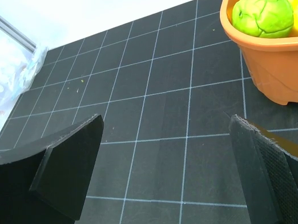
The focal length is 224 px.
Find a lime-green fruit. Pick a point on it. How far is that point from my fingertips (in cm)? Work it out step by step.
Where the fingertips would meet: at (165, 122), depth ≈ 14.9 cm
Lime-green fruit: at (263, 15), depth ≈ 24.5 cm
Forward = object depth - fingertip depth = 24.5 - 14.9 = 9.6 cm
Right of the fingertips ≈ 10.7 cm
Down from the fingertips ≈ -10.7 cm
Total distance = √(forward² + right² + down²) = √(9.6² + 10.7² + (-10.7)²) = 17.9 cm
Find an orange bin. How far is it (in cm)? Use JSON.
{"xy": [282, 73], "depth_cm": 26.7}
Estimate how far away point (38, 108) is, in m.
0.68
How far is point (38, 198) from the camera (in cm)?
7.8
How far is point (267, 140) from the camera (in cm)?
9.9
